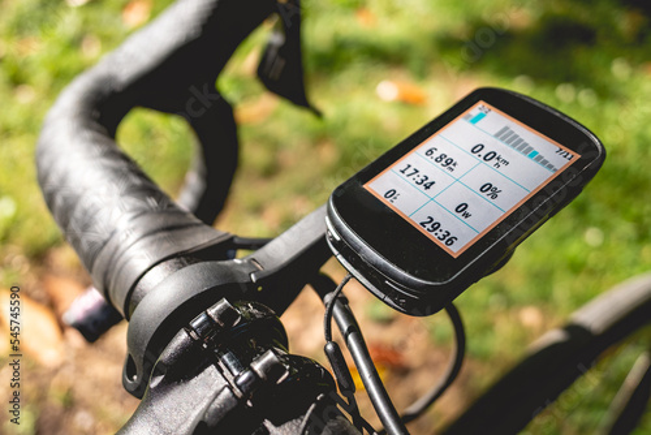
Do you know how wide the display screen is (cm)? Just the number. -> 3.9
width of the cable located at (448, 374) (cm)? Just the number. -> 0.5
width of the bike computer (cm)? Just the number. -> 5.3
between the bike computer and the cable located at (448, 374) which is further from camera -> cable
If I set the bike computer beside the display screen, which one is bigger? -> bike computer
